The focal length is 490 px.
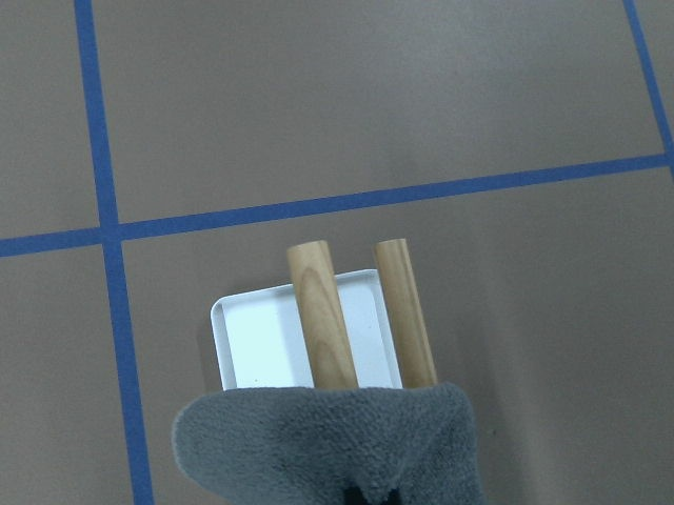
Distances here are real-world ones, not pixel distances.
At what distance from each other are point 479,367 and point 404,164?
0.139 m

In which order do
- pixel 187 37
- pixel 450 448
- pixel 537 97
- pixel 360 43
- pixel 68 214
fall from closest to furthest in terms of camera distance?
pixel 450 448
pixel 68 214
pixel 187 37
pixel 360 43
pixel 537 97

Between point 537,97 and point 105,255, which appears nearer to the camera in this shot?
point 105,255

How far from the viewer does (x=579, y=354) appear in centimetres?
32.5

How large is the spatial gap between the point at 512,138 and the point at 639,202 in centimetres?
10.8

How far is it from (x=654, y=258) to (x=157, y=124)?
0.349 meters

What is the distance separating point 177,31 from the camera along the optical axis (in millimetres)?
306

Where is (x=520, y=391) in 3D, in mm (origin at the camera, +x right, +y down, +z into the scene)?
(116, 87, 311)

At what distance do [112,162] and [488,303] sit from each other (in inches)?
9.68

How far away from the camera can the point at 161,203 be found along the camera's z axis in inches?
11.25

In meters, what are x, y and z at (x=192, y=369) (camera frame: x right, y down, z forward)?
(-0.081, 0.064, 0.273)

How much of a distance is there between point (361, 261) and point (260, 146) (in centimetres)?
9.5

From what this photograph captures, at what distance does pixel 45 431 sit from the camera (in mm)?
253

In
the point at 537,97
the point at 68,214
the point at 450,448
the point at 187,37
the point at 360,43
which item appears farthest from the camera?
the point at 537,97

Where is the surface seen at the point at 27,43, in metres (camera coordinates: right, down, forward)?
(-0.182, -0.125, 0.286)

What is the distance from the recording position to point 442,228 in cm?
32.0

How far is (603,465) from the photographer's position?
315 mm

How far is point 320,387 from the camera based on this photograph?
160 millimetres

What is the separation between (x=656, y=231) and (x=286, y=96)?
0.280 meters

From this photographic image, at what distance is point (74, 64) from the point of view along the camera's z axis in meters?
0.289

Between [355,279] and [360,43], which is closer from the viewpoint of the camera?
[355,279]

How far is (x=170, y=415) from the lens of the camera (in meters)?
0.267

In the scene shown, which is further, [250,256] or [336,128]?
[336,128]
